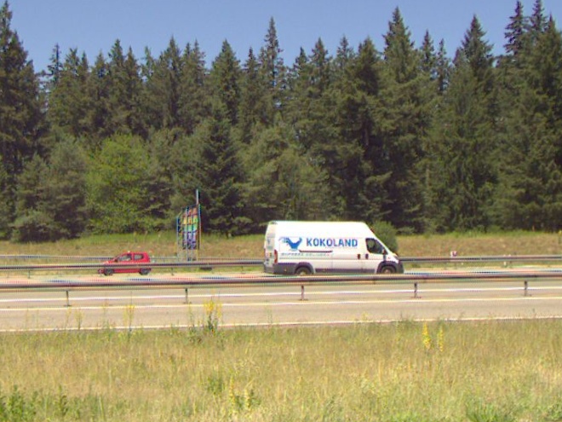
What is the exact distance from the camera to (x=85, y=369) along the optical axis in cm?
847

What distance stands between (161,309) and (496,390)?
1594 cm

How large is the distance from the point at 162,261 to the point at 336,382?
38.9 metres

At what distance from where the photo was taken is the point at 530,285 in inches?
1365

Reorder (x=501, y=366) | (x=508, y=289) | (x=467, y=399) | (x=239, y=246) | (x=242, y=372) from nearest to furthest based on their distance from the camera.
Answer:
1. (x=467, y=399)
2. (x=242, y=372)
3. (x=501, y=366)
4. (x=508, y=289)
5. (x=239, y=246)

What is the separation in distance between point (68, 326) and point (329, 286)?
18179 millimetres

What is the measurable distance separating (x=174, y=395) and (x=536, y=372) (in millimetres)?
3834

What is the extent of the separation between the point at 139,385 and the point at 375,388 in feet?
7.19

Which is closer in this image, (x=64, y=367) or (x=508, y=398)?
(x=508, y=398)

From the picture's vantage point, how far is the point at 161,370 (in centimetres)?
864

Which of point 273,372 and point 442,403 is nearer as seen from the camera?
point 442,403

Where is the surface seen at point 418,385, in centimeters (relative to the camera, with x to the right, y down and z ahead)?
(119, 151, 784)

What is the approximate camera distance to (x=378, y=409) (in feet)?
23.0

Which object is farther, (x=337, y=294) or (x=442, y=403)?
(x=337, y=294)

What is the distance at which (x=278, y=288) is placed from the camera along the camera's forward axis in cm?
3311

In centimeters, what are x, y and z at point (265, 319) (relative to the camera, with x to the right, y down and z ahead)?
(-42, 239, 1948)

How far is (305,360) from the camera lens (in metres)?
9.69

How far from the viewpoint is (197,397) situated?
714 cm

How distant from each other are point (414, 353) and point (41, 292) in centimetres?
2310

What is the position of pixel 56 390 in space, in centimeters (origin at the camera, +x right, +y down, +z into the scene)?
(-196, 151, 710)

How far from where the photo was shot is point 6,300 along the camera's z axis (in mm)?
28379

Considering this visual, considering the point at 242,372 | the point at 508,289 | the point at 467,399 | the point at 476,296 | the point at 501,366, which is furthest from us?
the point at 508,289

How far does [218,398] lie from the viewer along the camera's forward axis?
6811 mm
